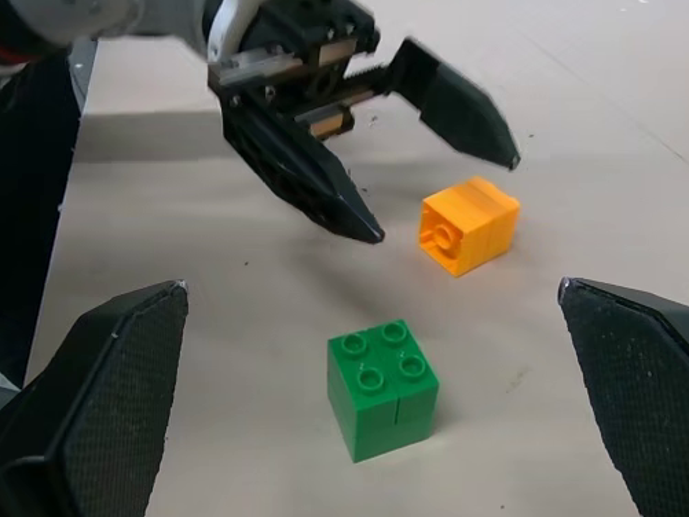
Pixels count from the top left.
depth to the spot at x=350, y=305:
263 mm
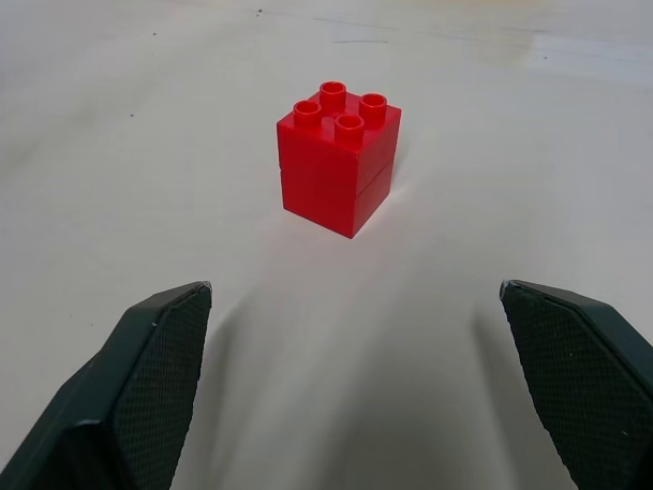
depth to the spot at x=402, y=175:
169 mm
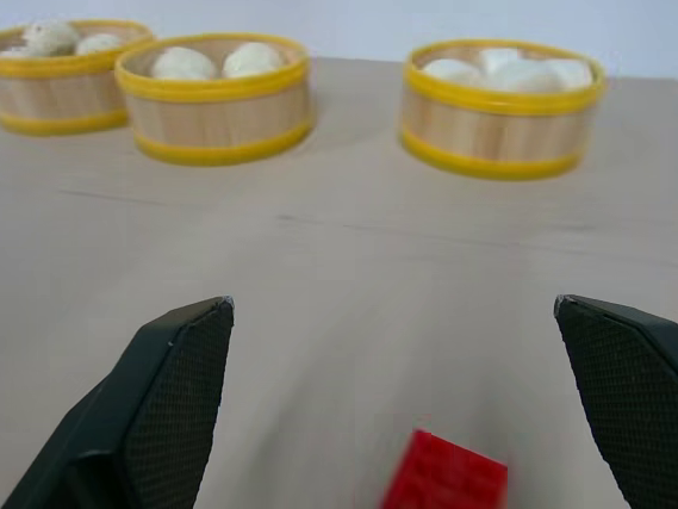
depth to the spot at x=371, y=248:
280 mm
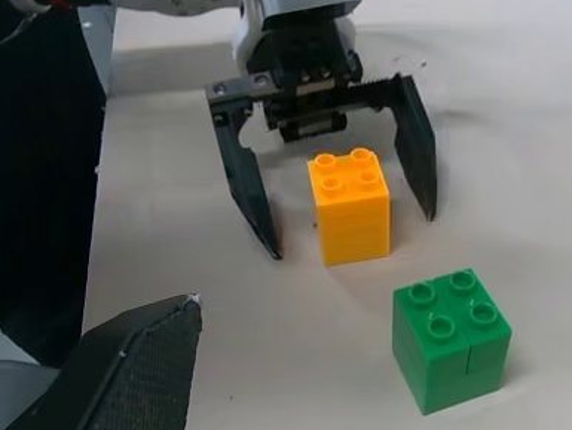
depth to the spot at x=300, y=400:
219 mm
